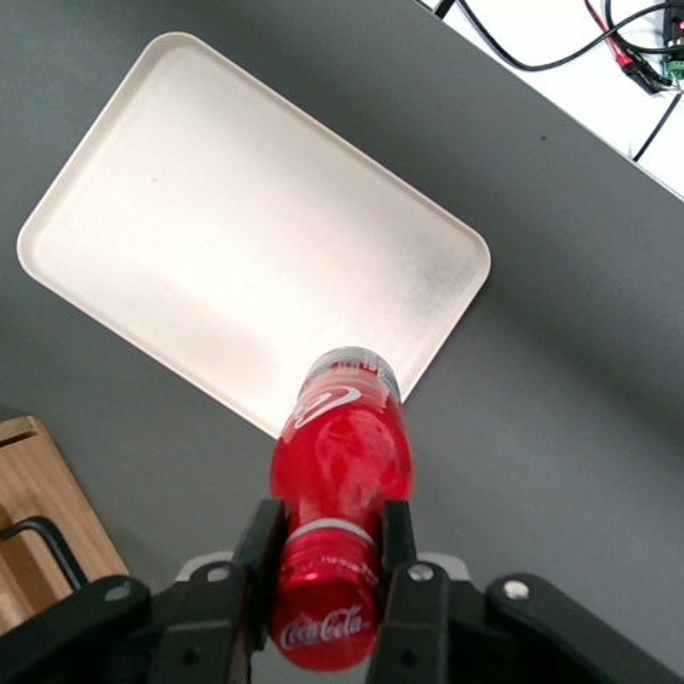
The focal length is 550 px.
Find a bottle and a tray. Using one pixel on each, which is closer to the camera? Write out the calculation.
Bottle: at (342, 452), depth ≈ 16.1 cm
Tray: at (213, 224), depth ≈ 51.8 cm
Compare the depths: 16.1 < 51.8
Closer: bottle
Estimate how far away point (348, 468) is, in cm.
15.5
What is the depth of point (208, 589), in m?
0.103
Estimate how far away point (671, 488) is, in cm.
55.0
